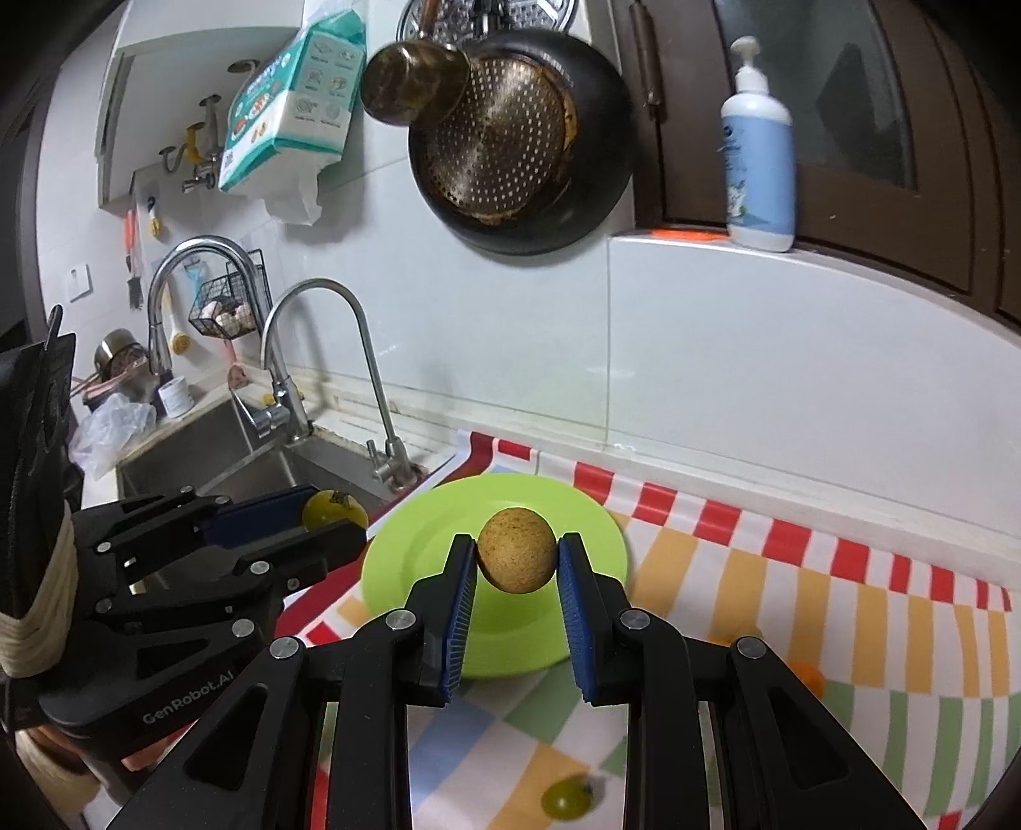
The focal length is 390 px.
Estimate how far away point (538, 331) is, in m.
0.371
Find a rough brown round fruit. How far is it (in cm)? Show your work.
Location: (517, 558)
Endpoints: (514, 507), (521, 594)
Size in the image = √((521 − 514)² + (594 − 507)²) = 87 px
True size ≈ 2.6 cm
Depth = focal length × true size / size in the image = 390 × 2.6 / 87 = 11.7 cm
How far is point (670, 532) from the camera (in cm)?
33.6
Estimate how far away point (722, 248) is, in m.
0.243
